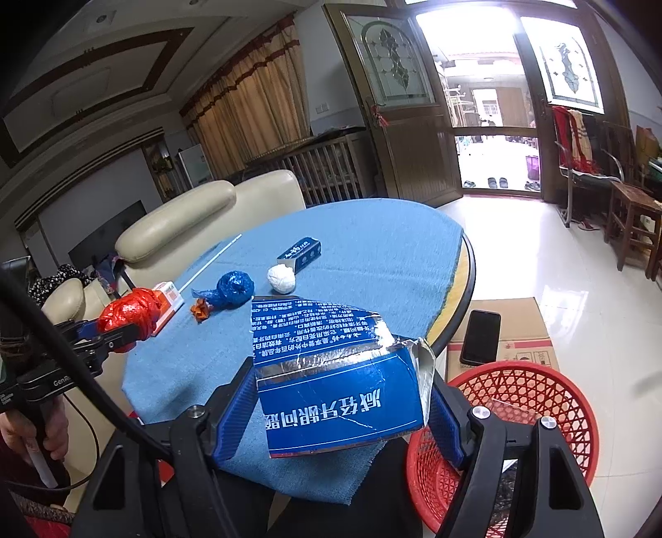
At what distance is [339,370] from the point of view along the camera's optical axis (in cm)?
9.1

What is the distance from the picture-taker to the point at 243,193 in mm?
968

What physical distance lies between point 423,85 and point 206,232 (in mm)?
2144

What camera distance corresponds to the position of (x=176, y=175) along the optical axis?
363.8cm

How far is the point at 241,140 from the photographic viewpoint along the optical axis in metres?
3.188

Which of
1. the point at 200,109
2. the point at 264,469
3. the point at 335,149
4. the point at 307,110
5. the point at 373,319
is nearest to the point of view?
the point at 373,319

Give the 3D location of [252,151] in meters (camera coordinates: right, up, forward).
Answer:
(-1.238, 2.103, 3.244)

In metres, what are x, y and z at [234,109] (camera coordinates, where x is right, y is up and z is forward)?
(-1.499, 2.703, 2.843)

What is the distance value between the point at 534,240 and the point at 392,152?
127.4cm

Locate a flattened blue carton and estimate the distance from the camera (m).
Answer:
(335, 397), 0.086 m

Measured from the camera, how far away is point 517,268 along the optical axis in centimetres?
122.1

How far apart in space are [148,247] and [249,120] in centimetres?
324.2

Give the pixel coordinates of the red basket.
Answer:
(550, 397)

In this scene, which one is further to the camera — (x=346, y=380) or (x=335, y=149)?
(x=335, y=149)

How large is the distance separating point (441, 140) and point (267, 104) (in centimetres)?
227.5

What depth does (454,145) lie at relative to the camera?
1.991 metres

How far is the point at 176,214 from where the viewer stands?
2.411ft

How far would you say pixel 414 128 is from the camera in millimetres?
1736

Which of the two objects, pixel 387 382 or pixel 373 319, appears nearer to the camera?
pixel 387 382
